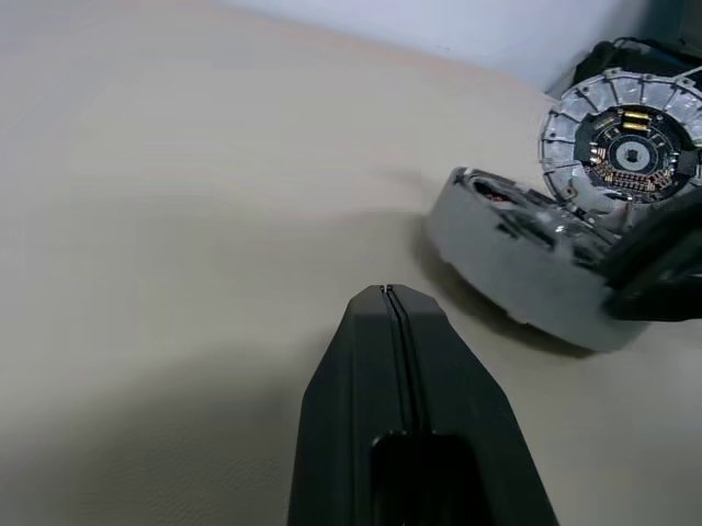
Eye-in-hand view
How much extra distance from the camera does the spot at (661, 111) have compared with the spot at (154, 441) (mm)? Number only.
70

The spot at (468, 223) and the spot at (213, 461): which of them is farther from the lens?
spot at (468, 223)

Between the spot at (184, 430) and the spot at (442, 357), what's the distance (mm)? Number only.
71

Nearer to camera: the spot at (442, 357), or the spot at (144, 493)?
spot at (442, 357)

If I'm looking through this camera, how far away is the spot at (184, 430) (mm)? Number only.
105

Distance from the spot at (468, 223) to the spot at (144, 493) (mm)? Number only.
136

